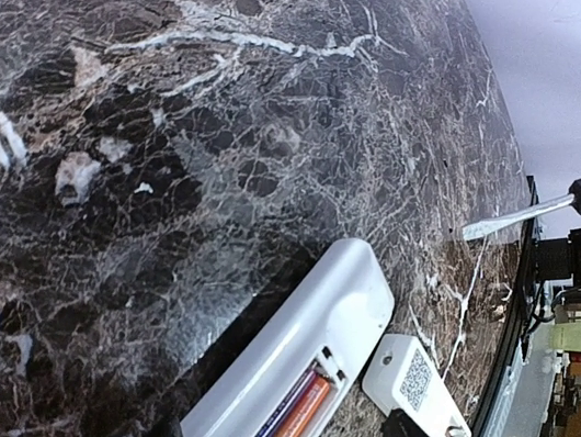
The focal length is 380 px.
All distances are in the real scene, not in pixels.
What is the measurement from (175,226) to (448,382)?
9.56 inches

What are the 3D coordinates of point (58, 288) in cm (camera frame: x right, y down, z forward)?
(-6.4, 1.9, 9.0)

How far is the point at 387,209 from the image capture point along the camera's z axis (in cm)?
21.0

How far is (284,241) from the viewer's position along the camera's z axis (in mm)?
152

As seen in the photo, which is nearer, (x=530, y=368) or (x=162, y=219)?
(x=162, y=219)

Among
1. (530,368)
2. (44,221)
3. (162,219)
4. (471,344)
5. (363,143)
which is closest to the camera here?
(44,221)

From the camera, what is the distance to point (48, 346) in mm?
85

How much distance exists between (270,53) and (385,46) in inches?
4.72

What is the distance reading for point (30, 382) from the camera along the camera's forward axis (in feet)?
0.259

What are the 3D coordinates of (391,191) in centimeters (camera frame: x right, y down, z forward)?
(6.0, -1.6, 21.7)

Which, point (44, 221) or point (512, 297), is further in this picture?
point (512, 297)

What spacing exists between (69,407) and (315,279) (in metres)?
0.097

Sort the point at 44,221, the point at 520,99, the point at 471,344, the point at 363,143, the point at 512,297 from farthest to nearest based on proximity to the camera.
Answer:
the point at 520,99 → the point at 512,297 → the point at 471,344 → the point at 363,143 → the point at 44,221

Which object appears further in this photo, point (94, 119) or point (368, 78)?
point (368, 78)

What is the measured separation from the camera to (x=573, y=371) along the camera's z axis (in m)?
3.532

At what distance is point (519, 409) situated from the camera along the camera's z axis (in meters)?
0.437

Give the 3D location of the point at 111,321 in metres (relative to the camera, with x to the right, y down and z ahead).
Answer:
(-0.053, 0.030, 0.099)

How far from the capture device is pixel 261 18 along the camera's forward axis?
0.522ft

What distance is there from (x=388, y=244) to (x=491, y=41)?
517mm

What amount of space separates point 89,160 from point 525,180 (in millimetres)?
657

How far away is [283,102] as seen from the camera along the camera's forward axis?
16.2cm

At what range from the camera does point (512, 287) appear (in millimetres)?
415

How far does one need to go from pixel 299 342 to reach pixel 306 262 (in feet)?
0.136
